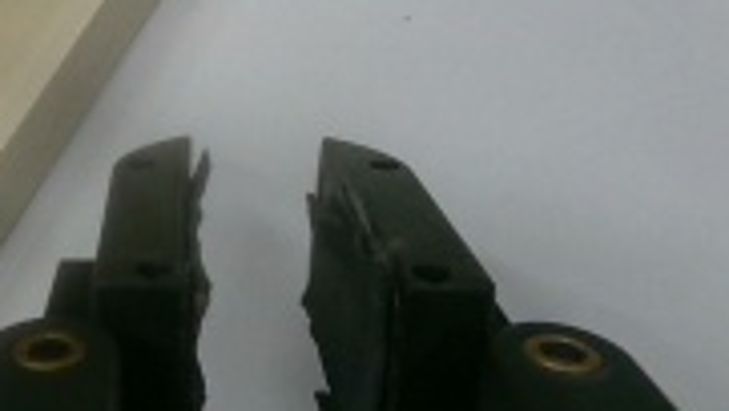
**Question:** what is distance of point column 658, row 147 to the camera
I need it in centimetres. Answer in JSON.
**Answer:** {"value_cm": 16.7}

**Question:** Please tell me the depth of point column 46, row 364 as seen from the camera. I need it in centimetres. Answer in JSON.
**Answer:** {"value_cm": 6.7}

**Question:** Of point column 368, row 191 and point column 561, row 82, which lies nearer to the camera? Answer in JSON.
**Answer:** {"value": "point column 368, row 191"}

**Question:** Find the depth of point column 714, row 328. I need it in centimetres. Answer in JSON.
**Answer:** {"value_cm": 15.1}

